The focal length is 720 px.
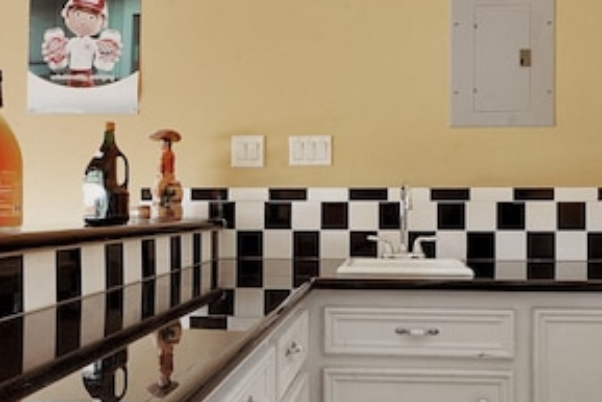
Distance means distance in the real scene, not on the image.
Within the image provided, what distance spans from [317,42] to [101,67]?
78cm

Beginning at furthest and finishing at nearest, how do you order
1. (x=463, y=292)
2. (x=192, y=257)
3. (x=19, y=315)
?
(x=192, y=257) > (x=463, y=292) > (x=19, y=315)

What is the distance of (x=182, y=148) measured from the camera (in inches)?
102

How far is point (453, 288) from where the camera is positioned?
6.05 feet

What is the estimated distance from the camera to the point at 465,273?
2.02m

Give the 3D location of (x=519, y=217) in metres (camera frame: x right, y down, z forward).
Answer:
(0.74, 0.06, 2.39)

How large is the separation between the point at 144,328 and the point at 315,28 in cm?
155

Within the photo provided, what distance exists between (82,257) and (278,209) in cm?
111

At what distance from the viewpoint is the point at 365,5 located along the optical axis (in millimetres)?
2472

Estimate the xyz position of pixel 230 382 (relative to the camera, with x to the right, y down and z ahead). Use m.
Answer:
(-0.11, 0.27, 1.11)

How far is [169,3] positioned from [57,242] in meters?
1.47

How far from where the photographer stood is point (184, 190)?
2.58 m

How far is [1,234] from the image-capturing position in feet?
3.94

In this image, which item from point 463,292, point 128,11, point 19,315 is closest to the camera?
point 19,315

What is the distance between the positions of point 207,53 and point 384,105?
0.66 m

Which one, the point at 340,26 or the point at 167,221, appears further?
the point at 340,26

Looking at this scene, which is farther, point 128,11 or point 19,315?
point 128,11

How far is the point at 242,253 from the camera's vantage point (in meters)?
2.56

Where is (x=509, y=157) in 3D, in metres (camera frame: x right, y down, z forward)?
(0.72, -0.15, 2.41)

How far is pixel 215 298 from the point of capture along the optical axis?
1599 mm

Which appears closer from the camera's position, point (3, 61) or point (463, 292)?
point (463, 292)

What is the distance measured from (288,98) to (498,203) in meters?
0.81

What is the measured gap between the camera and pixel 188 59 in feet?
8.49
